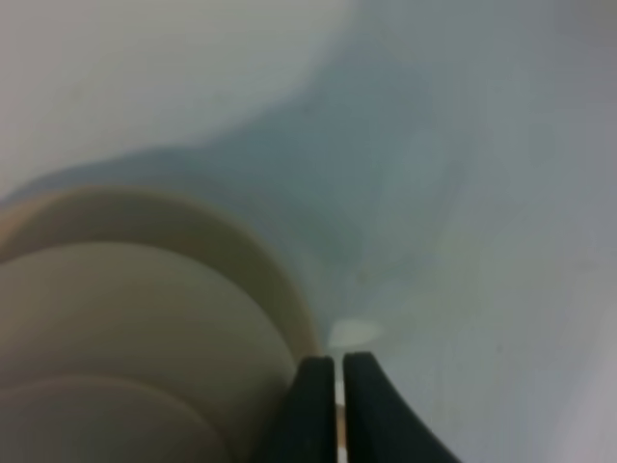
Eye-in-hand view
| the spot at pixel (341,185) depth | 17.3 centimetres. |
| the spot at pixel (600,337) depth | 21.0 centimetres. |
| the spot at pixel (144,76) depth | 15.7 centimetres. |
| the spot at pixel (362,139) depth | 17.5 centimetres. |
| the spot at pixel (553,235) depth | 19.9 centimetres. |
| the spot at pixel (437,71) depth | 18.0 centimetres. |
